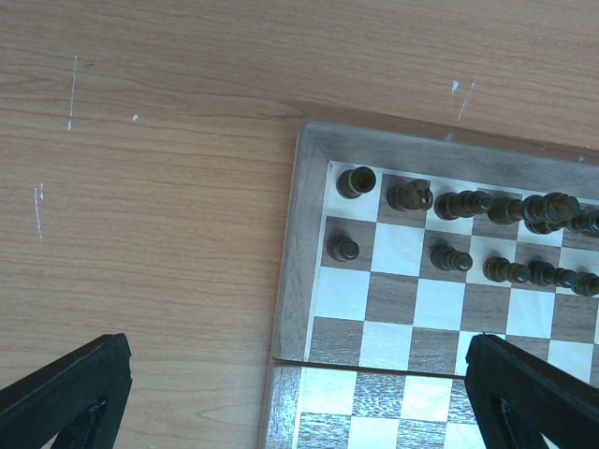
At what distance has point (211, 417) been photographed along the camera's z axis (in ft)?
0.778

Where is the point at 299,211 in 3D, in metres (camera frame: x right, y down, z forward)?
(0.002, -0.009, 0.215)

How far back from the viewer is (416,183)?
7.38 inches

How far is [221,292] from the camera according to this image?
0.774 feet

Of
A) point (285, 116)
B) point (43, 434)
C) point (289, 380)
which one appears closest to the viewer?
point (43, 434)

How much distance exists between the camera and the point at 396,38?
0.243 m

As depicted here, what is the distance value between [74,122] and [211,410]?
0.203m

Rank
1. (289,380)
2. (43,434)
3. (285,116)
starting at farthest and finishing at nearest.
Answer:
(285,116), (289,380), (43,434)

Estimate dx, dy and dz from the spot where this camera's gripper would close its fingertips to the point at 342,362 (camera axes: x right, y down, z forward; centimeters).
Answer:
(2.7, 4.7, 12.3)

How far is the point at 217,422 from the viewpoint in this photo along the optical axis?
237 mm

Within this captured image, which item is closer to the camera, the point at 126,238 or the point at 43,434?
the point at 43,434

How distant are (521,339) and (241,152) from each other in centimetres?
21.4

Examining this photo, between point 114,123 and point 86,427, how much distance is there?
19.5cm

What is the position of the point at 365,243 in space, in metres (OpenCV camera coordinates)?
(0.041, 0.010, 0.219)

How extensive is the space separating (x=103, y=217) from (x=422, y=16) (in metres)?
0.247

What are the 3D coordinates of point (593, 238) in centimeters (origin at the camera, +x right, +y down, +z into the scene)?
(19.1, 0.7, 23.2)

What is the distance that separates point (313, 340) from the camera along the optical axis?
0.217 m

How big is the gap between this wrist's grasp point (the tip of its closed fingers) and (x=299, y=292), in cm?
12.0

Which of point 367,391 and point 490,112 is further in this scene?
point 490,112

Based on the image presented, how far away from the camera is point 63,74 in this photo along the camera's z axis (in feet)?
0.735

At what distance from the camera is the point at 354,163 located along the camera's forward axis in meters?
0.217

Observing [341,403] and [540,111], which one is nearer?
[341,403]

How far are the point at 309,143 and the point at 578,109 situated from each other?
0.199m

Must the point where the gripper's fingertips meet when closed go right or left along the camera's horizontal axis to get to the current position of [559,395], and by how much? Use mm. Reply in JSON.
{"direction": "right", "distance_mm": 45}

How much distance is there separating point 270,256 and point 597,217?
7.12 inches

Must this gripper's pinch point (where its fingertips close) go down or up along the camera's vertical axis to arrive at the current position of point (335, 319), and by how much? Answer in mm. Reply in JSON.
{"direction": "down", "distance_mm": 21}

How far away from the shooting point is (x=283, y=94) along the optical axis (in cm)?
23.7
